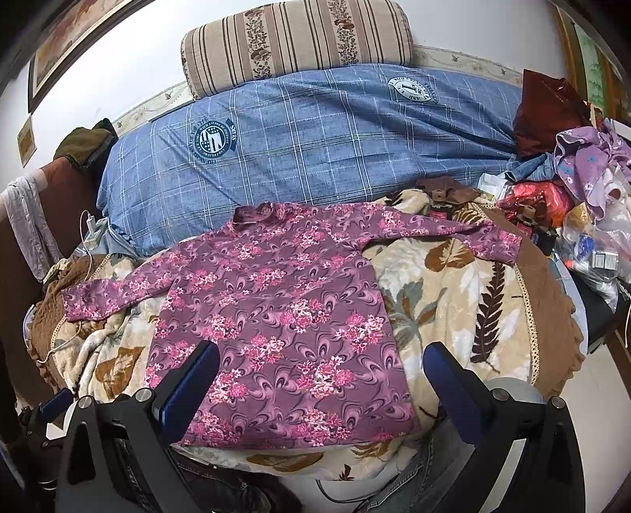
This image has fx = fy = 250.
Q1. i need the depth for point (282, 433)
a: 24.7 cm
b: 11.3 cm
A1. a: 24.7 cm

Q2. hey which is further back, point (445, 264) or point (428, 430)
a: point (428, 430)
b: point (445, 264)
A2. b: point (445, 264)

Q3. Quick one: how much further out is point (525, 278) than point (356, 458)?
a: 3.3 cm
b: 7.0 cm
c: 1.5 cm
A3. b: 7.0 cm

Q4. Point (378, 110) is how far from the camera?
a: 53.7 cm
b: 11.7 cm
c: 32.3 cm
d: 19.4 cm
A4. a: 53.7 cm

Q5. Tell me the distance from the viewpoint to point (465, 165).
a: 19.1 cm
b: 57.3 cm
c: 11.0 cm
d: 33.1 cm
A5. b: 57.3 cm

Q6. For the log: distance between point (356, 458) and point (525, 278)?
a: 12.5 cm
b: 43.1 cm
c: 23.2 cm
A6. b: 43.1 cm

